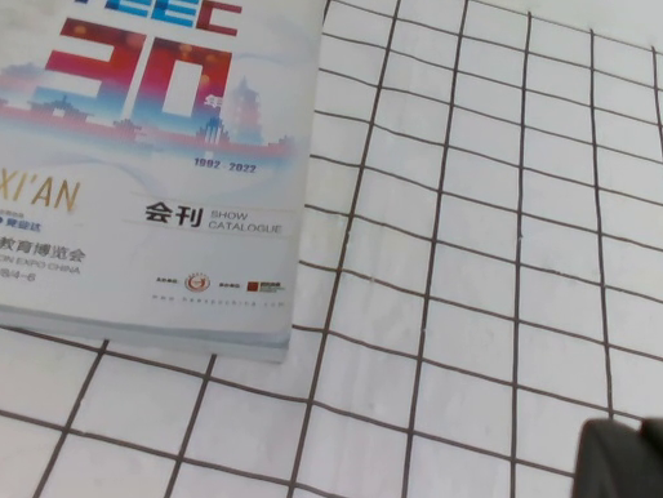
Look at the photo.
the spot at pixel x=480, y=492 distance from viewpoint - 0.36 m
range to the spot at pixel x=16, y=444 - 0.32 m
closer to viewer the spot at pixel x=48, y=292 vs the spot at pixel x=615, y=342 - the spot at pixel x=48, y=292
